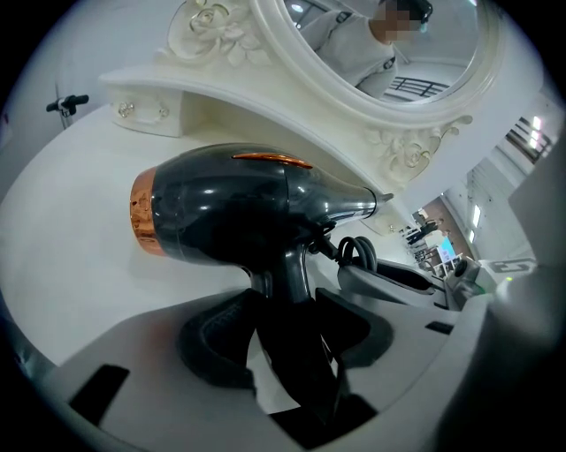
- shallower of the spot at (203,114) and the handle at (296,282): The handle at (296,282)
- shallower of the spot at (362,160) and the spot at (363,268): The spot at (363,268)
- shallower of the spot at (358,297) and the spot at (379,217): The spot at (358,297)
- shallower of the spot at (400,207) and the spot at (251,200): The spot at (251,200)
- line length the spot at (203,114) to the handle at (296,282): 269 millimetres
- line length the spot at (362,160) to the spot at (358,297): 313 millimetres
- the spot at (363,268) → the spot at (400,207) length: 225 millimetres
